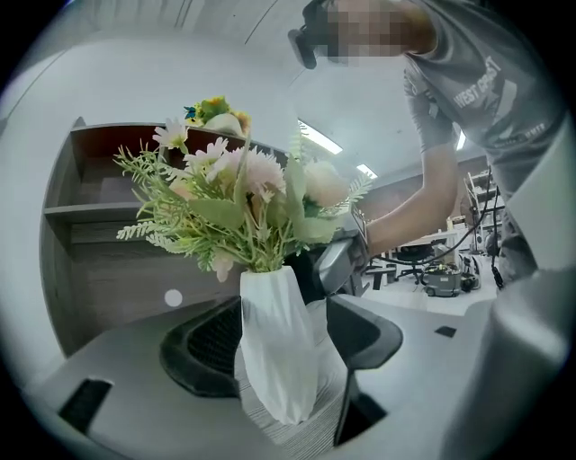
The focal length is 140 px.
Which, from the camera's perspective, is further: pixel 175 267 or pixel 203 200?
pixel 175 267

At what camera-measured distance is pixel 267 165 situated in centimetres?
11.1

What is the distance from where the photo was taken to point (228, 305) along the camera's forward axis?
90 mm

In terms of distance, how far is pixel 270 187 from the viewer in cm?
11.3

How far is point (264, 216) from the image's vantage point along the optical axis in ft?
0.377

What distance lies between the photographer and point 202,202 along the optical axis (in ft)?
0.329

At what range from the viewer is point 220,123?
0.320 metres

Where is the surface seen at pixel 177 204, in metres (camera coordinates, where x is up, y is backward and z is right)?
(0.024, -0.108, -0.105)

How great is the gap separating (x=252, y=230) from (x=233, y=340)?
9.5 cm

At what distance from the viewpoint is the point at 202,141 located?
0.319 m

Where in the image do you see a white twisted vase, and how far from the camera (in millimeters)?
[274, 351], 91 millimeters

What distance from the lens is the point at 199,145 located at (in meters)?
0.323

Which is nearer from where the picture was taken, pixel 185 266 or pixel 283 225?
pixel 283 225

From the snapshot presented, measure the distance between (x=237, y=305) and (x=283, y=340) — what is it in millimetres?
49

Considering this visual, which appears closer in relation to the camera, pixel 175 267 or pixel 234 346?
pixel 234 346

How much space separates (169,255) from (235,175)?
1.294 feet

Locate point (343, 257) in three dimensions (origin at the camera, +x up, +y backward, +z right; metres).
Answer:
(-0.028, -0.129, 0.055)

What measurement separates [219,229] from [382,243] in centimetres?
27.4
